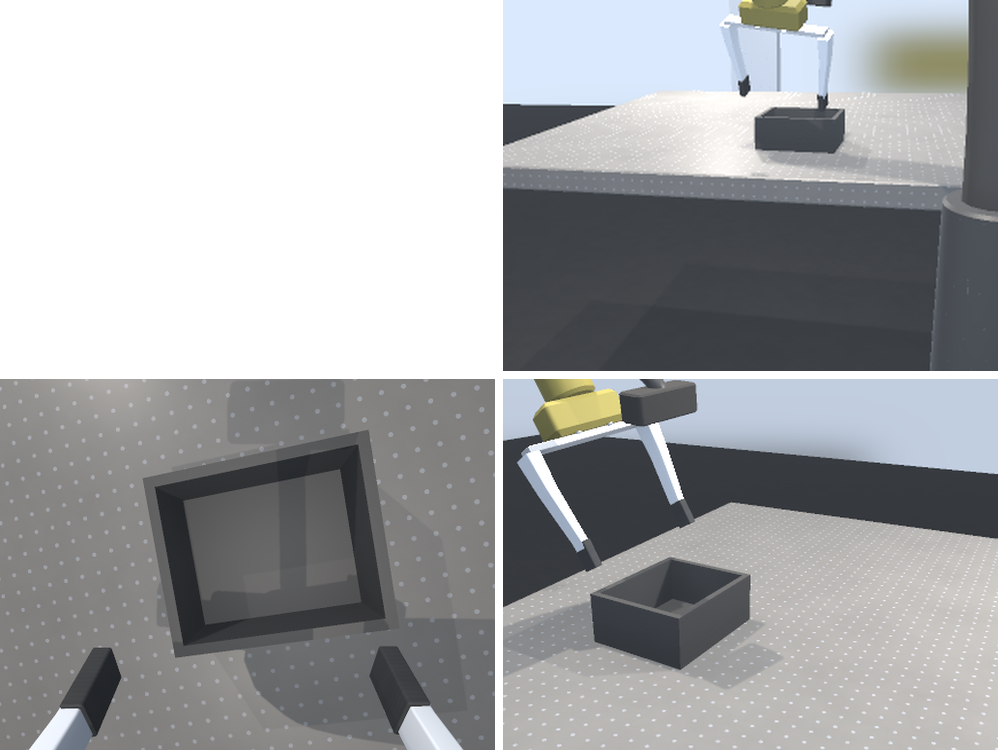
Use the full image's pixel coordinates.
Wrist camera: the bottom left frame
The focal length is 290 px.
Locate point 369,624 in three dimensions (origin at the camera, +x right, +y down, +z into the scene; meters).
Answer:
(0.056, 0.028, 0.136)

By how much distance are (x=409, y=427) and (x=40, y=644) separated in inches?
11.02

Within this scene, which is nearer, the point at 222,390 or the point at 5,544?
the point at 222,390

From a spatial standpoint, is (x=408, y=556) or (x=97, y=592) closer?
(x=408, y=556)

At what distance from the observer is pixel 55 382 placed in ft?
0.641

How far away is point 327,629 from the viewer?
0.454ft

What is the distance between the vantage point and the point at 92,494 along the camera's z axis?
0.644ft

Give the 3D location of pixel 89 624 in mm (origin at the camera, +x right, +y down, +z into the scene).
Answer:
(-109, 42, 202)

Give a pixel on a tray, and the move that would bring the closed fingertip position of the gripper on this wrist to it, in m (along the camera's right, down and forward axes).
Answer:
[273,547], offset (0.017, -0.050, 0.062)

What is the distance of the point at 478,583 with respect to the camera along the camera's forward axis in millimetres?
171

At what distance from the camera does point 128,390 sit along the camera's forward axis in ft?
0.622

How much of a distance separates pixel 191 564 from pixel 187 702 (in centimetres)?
9.3

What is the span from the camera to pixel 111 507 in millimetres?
195

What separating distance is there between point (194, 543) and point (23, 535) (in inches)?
4.87

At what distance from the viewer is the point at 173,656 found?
0.642 feet

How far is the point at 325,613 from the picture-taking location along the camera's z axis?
162 mm

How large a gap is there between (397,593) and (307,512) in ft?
0.240
